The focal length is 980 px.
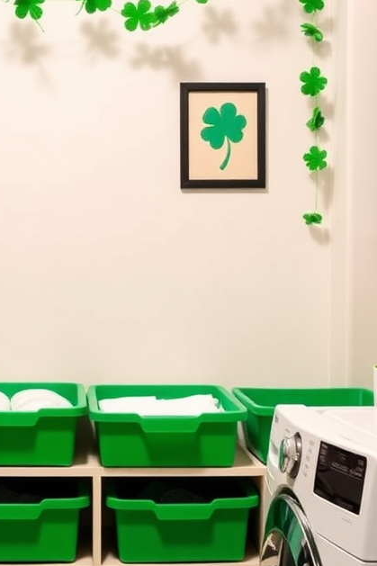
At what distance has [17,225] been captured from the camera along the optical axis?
279 cm

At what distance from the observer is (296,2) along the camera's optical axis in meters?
2.88

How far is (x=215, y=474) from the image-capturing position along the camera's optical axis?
2375mm

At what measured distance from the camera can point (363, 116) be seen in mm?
2693

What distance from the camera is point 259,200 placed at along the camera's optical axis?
287 centimetres

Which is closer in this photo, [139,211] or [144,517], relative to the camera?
[144,517]

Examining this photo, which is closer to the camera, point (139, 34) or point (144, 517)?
point (144, 517)

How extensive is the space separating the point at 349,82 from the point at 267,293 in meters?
0.63

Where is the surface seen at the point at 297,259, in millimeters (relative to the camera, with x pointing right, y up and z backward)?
(311, 66, -2881)

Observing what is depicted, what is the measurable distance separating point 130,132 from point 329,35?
64cm

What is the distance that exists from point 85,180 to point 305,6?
789 millimetres

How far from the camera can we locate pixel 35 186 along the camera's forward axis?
110 inches

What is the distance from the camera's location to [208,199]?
9.36 ft

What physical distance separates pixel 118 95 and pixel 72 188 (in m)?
0.29

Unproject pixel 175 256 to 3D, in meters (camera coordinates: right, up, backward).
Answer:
(-0.04, 0.08, -2.84)

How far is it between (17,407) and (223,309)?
0.71 meters

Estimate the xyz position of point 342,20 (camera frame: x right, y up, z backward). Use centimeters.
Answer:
(42, 72, -276)

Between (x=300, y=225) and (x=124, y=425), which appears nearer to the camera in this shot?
(x=124, y=425)

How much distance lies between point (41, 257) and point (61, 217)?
0.13 metres

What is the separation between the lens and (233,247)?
9.39ft

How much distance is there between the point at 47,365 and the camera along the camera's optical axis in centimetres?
281
